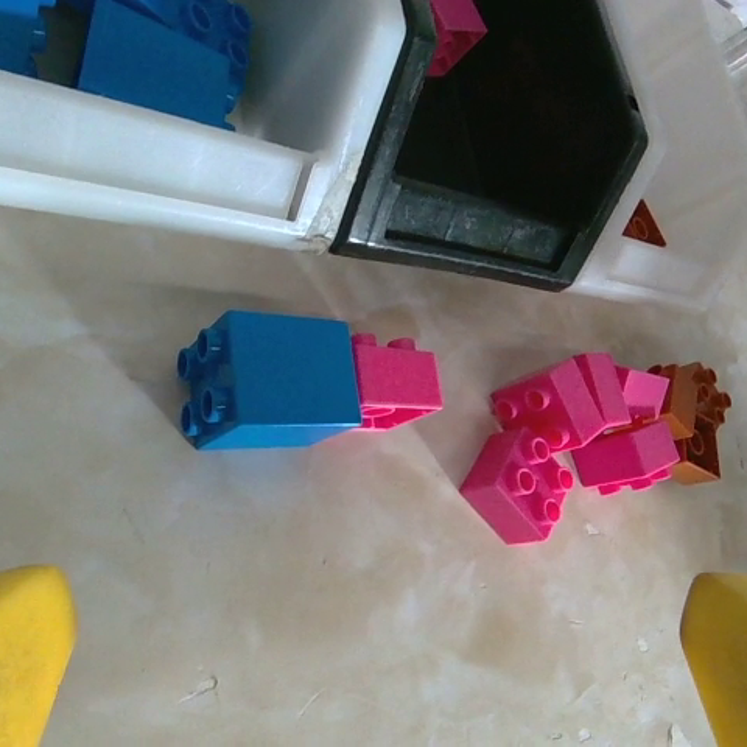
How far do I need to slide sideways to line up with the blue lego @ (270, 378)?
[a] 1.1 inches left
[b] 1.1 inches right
a
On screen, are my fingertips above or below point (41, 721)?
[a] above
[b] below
a
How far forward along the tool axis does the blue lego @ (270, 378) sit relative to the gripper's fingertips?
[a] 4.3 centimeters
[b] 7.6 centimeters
b
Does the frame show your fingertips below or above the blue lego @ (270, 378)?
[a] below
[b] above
a
